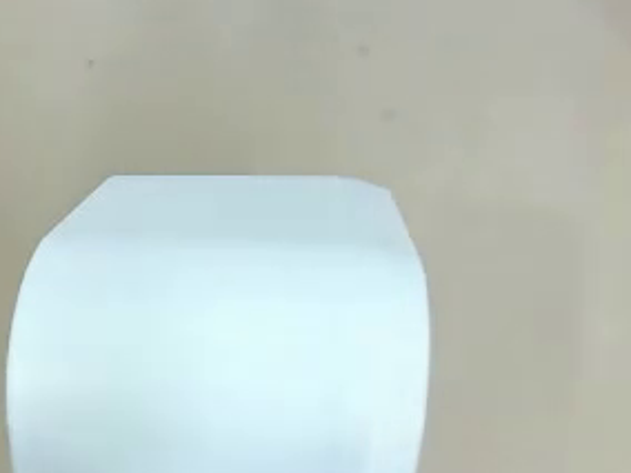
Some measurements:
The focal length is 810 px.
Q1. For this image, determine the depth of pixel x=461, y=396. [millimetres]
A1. Somewhere near 326 millimetres.

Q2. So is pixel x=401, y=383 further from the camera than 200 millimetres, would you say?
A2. no

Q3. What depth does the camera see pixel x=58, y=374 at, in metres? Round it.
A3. Roughly 0.08 metres from the viewpoint.

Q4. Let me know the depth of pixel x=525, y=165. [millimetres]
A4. 301 millimetres from the camera.

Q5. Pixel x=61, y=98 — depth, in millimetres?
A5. Around 286 millimetres.

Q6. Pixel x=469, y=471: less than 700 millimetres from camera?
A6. yes

